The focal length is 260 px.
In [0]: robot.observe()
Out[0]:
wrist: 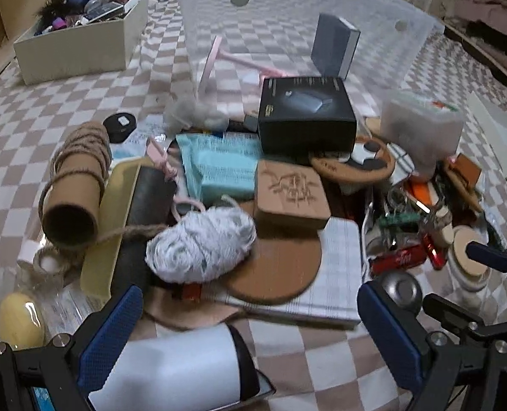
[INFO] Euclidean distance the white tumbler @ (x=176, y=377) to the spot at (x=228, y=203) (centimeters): 15.8
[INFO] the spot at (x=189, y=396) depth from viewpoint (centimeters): 11.4
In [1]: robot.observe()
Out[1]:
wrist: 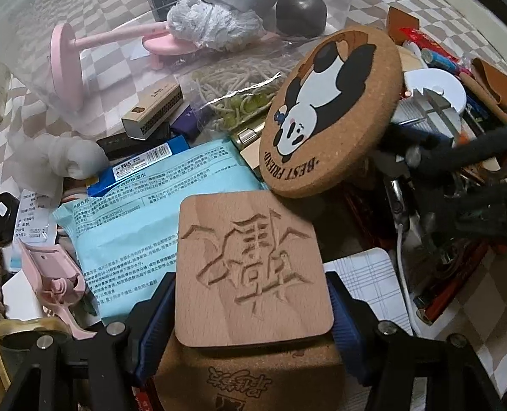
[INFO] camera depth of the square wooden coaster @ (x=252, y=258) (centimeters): 10.3
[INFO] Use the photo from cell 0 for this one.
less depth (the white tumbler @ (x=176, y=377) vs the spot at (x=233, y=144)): white tumbler @ (x=176, y=377)
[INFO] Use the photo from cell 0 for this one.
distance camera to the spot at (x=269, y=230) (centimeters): 21.9
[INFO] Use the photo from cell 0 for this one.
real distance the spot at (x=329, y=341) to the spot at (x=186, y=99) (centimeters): 29.4
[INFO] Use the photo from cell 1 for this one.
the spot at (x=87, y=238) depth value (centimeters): 13.4
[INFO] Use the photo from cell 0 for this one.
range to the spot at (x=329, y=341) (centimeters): 18.9
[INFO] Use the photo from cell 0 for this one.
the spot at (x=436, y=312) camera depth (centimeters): 14.1
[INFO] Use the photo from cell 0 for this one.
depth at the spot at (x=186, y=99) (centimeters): 28.1
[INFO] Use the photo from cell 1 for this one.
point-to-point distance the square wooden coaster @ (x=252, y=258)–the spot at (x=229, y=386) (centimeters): 5.8
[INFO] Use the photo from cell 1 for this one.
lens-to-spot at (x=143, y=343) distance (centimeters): 6.7
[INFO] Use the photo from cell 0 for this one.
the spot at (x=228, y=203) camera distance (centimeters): 23.9
